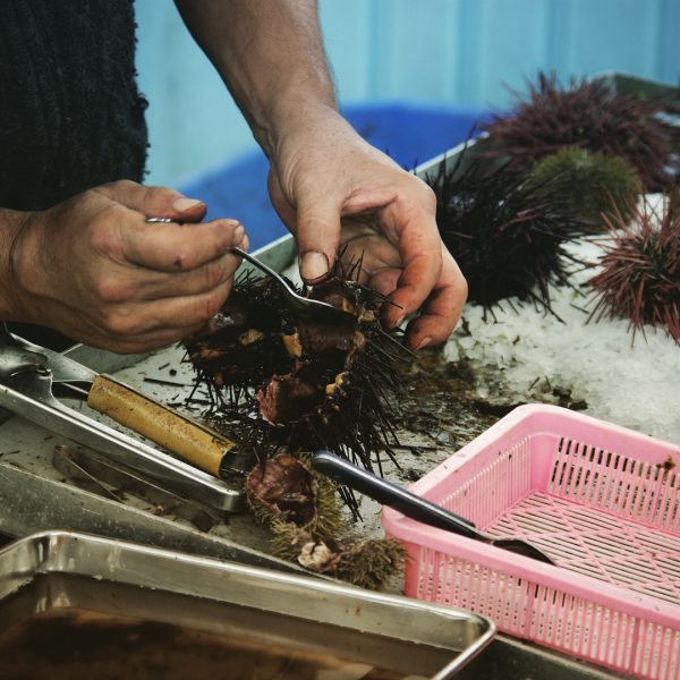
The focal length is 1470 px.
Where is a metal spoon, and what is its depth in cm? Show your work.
Location: (414, 503)
Edge pixels: (312, 458), (552, 562)
Size in the image = √((552 - 312)² + (562 - 458)²) = 262 px
Actual size ≈ 15.5 cm
Distance from the camera = focal length × actual size / size in the image = 1470 × 15.5 / 262 = 87.0 cm
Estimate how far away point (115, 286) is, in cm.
92.0
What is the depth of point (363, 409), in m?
0.940
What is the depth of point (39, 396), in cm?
99.1
